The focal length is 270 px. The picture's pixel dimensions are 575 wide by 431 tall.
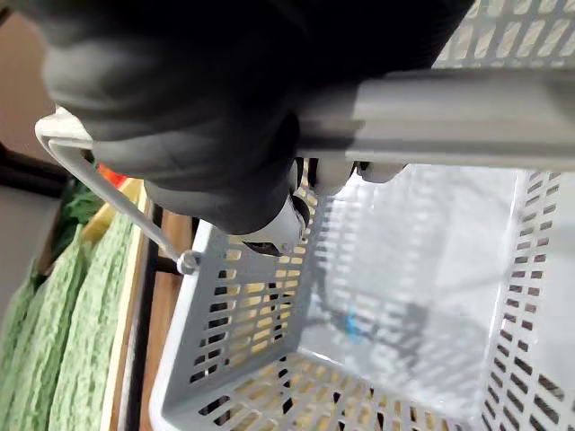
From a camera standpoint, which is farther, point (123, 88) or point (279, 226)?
point (279, 226)

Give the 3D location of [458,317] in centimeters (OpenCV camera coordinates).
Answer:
(17.9, 9.3, 27.1)

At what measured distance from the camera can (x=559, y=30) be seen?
165 mm

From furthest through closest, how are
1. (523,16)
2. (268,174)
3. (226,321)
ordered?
(226,321) > (523,16) > (268,174)

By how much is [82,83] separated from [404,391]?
0.344m

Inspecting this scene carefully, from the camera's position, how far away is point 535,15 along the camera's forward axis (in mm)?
159

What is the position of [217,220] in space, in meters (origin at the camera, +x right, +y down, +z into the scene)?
(-0.018, -0.001, 0.078)

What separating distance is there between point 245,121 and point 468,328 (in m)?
0.311

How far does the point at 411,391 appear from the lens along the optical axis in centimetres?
27.4

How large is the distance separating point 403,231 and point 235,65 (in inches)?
11.71

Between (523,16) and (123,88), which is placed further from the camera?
(523,16)

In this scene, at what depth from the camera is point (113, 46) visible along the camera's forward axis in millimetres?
40

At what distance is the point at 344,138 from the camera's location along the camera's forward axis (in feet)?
0.205

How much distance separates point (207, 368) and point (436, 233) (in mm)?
265

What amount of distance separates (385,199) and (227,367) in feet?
0.795

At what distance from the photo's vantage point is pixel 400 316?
29.6cm

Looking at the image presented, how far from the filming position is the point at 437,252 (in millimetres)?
289

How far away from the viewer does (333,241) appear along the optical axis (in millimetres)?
336

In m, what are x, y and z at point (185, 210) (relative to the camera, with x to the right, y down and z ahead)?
(-0.026, -0.004, 0.074)

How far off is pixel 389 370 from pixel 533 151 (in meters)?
0.303

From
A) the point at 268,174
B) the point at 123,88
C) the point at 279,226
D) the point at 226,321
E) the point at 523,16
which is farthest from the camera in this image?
the point at 226,321

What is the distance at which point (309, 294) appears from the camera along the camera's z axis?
1.109 feet

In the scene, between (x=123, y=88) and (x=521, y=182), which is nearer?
(x=123, y=88)
